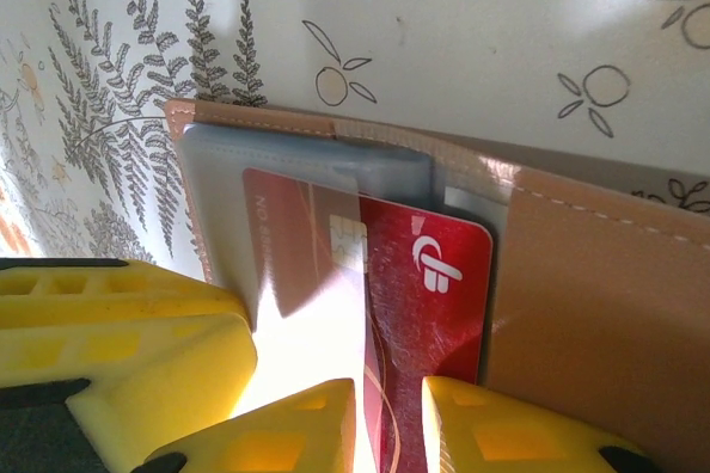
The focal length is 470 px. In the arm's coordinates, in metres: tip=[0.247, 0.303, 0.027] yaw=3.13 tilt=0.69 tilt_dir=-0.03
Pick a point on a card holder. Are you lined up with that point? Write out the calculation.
Card holder: at (628, 306)
Spot straight below the gripper: (400, 391)
Error right in the image ≈ 0.036 m
Error up in the image ≈ 0.034 m
Image right, in the arm's axes = (cos(yaw), sin(yaw)) = (cos(3.13), sin(3.13)) = (-1.000, 0.012)
Image up, in the arm's axes = (-sin(yaw), cos(yaw)) = (-0.012, -1.000)
Move = error right × image right + error up × image up = 0.036 × (-1.000, 0.012) + 0.034 × (-0.012, -1.000) = (-0.036, -0.034) m
New position = tip + move = (0.247, 0.303) + (-0.036, -0.034) = (0.211, 0.269) m
Distance to move = √((-0.036)² + (-0.034)²) = 0.050 m
Lined up (within 0.02 m)? 0.050 ≥ 0.02, so no
